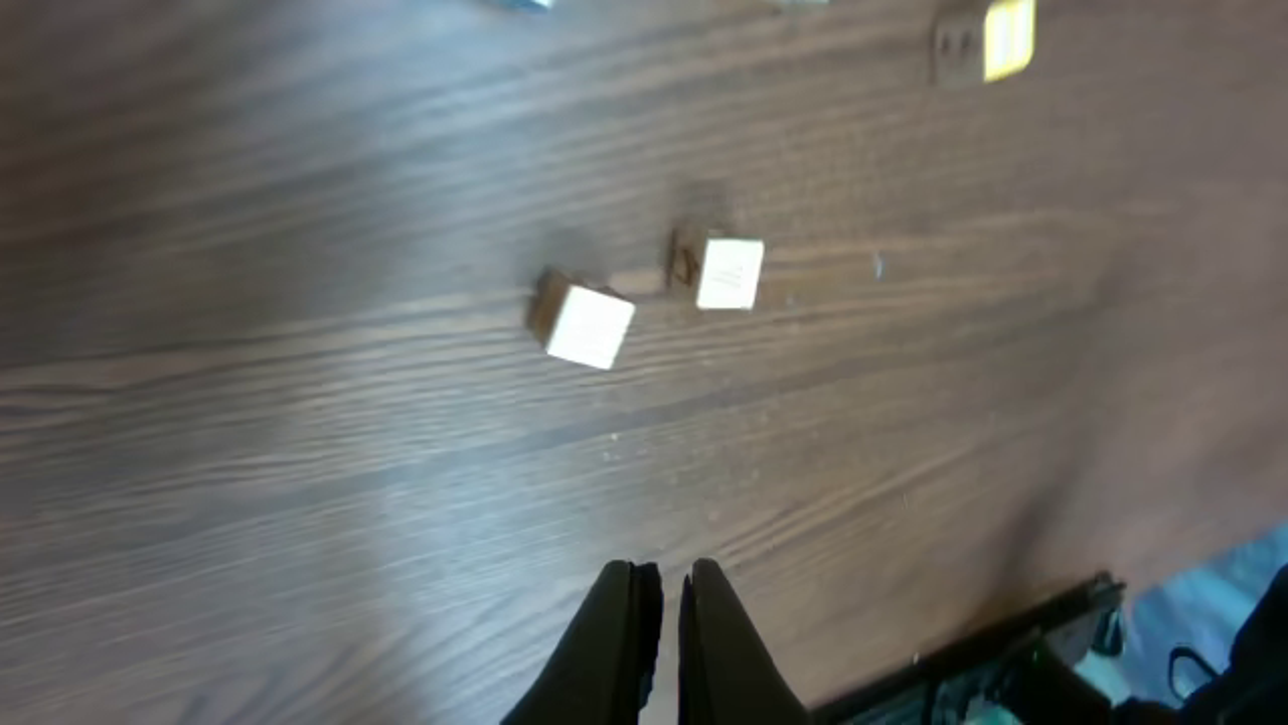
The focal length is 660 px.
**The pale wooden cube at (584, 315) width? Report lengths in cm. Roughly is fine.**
4cm.

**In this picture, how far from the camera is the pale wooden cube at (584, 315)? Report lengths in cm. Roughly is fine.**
26cm.

